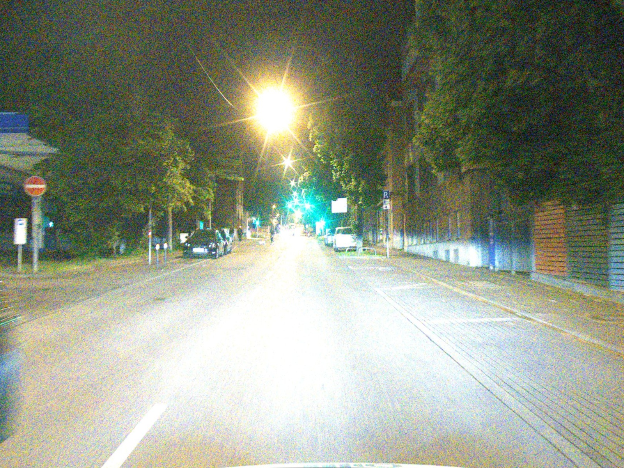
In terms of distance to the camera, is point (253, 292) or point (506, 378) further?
point (253, 292)

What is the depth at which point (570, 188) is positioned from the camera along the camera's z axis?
1437 cm

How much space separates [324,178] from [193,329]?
51421 mm

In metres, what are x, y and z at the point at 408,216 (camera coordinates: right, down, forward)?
(5.59, -0.96, 36.33)

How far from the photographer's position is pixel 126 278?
1826 cm

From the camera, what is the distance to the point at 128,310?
463 inches

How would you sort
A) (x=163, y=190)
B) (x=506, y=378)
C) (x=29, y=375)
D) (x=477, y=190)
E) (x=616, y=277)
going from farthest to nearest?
1. (x=163, y=190)
2. (x=477, y=190)
3. (x=616, y=277)
4. (x=506, y=378)
5. (x=29, y=375)

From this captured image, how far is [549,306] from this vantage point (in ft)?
37.6

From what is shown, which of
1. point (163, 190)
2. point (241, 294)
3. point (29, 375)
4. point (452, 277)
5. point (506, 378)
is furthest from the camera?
point (163, 190)

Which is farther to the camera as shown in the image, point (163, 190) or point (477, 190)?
point (163, 190)

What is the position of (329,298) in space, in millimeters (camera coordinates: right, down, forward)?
(380, 1353, 13880)

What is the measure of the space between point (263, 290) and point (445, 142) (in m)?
6.26

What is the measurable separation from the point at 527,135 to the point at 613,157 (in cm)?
648

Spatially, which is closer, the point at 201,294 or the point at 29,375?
the point at 29,375

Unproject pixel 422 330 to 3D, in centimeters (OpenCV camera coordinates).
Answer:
(167, 139, 949)

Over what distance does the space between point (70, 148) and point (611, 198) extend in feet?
74.2

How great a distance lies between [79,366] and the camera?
7.02 m

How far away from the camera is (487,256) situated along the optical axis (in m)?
21.9

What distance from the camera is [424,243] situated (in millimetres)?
31786

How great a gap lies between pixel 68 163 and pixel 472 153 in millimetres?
15179

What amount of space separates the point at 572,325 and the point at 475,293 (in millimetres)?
4860

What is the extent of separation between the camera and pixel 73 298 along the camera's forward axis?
13.4m

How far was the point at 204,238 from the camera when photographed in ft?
106
